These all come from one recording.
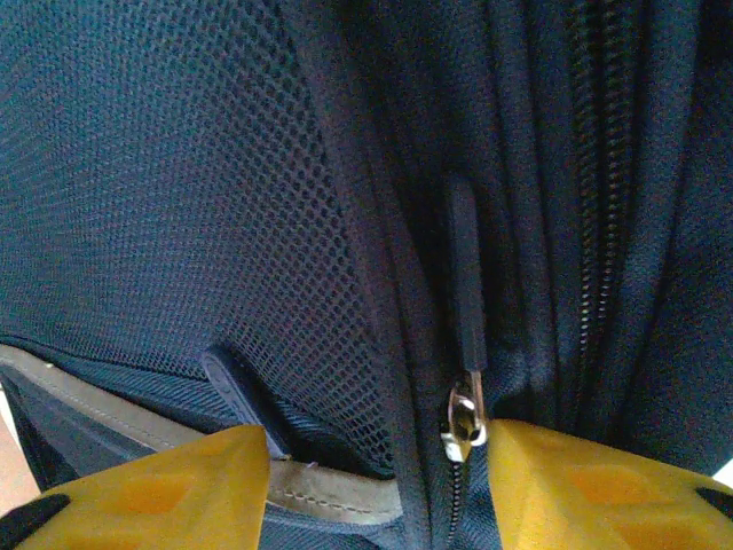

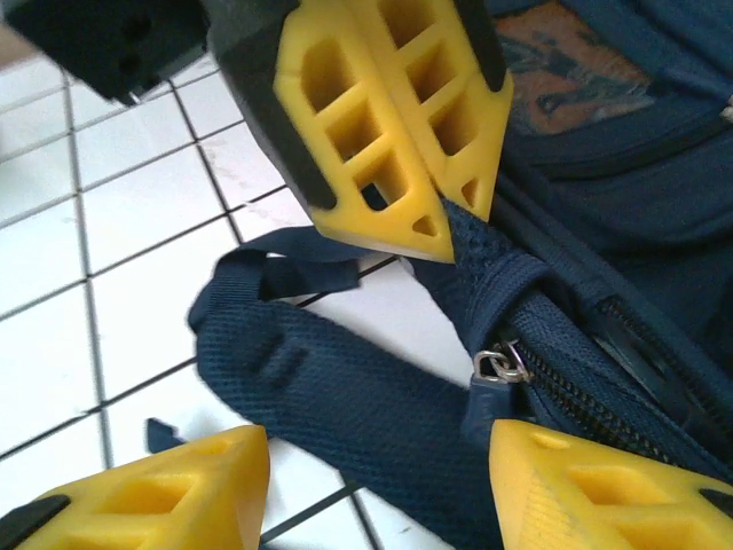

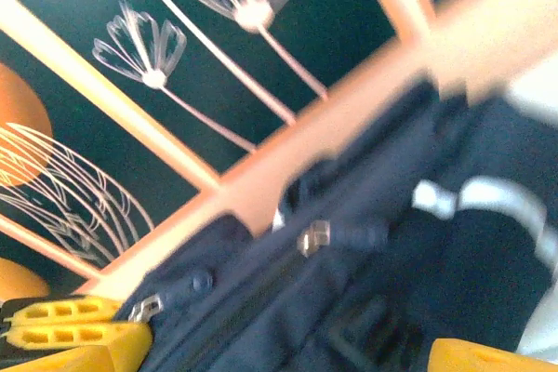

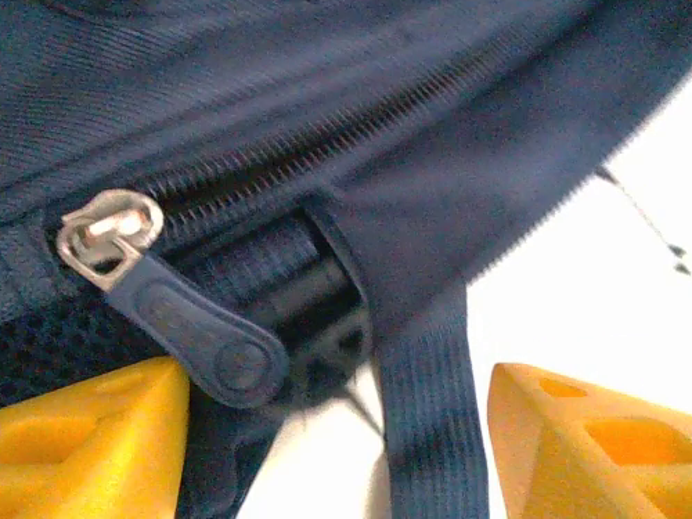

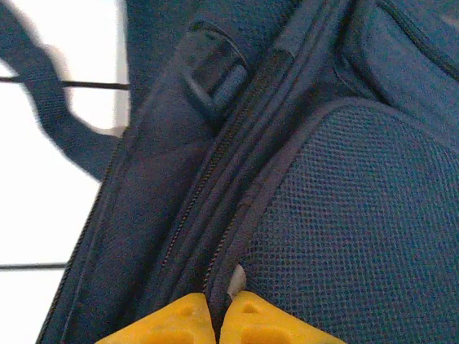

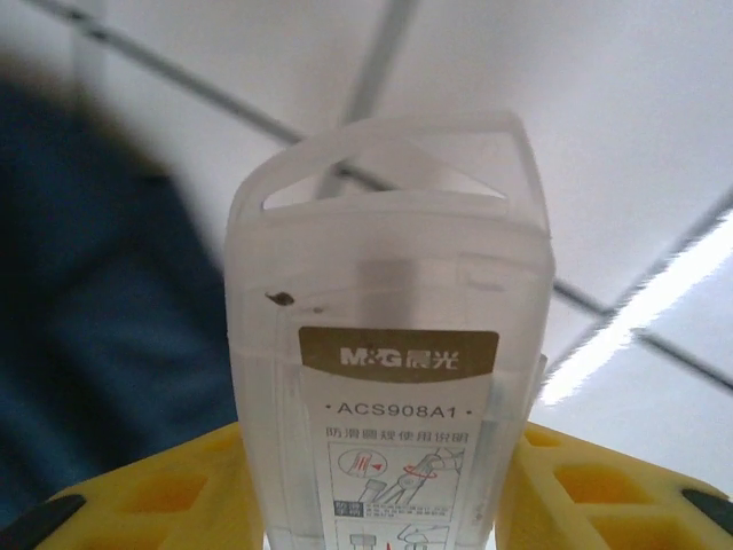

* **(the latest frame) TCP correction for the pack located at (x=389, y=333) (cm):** right: 0.1; up: 3.9
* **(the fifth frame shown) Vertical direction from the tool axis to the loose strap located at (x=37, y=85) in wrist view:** up
